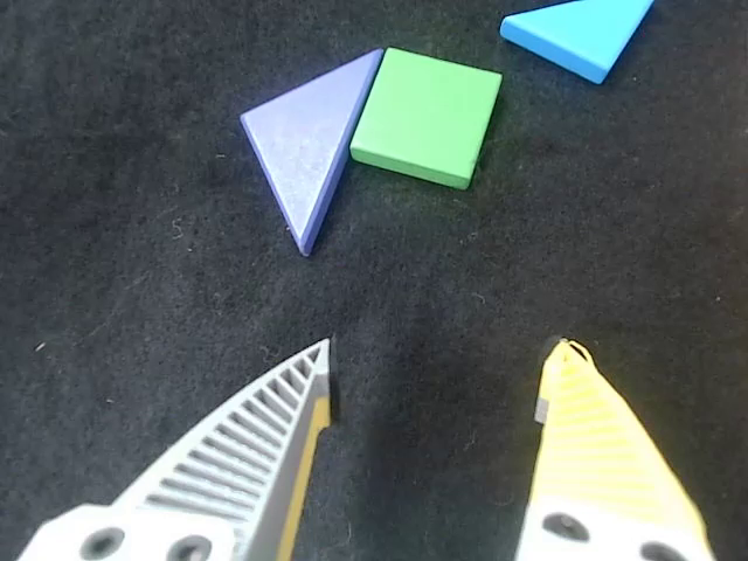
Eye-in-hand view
gripper opening for the green square (millimetres) = 37
estimated depth of the green square (millimetres) = 158
camera-to-blue triangle seen at (579,28) distance (millimetres) = 161
